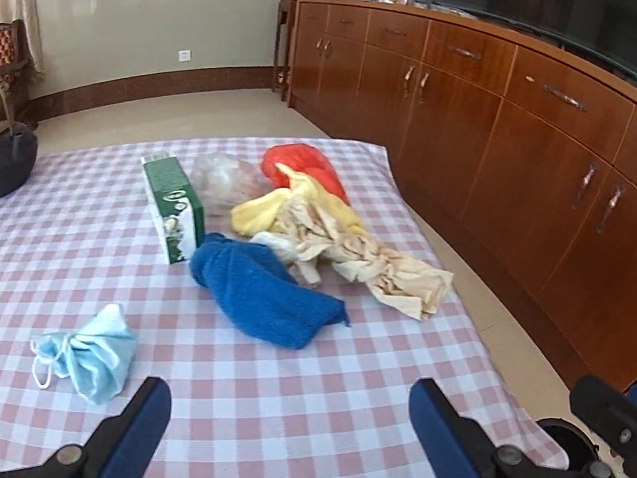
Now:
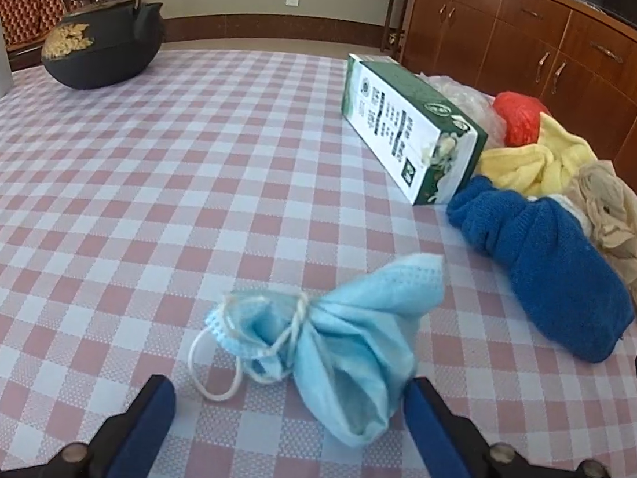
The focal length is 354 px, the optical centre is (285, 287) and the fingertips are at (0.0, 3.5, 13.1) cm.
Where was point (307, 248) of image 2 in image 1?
[96, 306]
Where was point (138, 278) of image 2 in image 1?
[15, 335]
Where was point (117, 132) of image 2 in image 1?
[6, 241]
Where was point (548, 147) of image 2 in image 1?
[290, 188]
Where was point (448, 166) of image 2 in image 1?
[180, 235]
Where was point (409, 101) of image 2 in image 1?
[154, 195]
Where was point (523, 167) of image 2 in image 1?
[263, 212]
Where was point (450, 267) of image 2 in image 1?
[181, 302]
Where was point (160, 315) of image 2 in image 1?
[24, 352]
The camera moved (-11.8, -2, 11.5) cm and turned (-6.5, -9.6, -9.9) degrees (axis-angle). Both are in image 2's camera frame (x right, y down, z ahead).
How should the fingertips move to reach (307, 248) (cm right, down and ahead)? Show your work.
Match in image 1: (96, 306)
Lens distortion: too large to triangulate
Estimated depth ≈ 16.8 cm
Right of the camera = (x - centre x) * depth / focal length = (307 - 285) * 16.8 / 354 = 1.0 cm
Down from the camera = (y - centre y) * depth / focal length = (248 - 287) * 16.8 / 354 = -1.9 cm
Offset = (right, down, depth) - fingertips = (1.0, -1.9, 16.8) - (0.0, 3.5, 13.1) = (1.0, -5.4, 3.7) cm
Between the fingers? no
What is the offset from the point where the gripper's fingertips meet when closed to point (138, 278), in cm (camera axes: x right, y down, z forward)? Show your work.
Match in image 1: (15, 335)
Lens distortion: too large to triangulate
Estimated depth ≈ 15.1 cm
Right of the camera ≈ -6.7 cm
Down from the camera ≈ -0.4 cm
Offset = (right, down, depth) - fingertips = (-6.7, -0.4, 15.1) - (0.0, 3.5, 13.1) = (-6.7, -3.9, 2.0) cm
Between the fingers? no
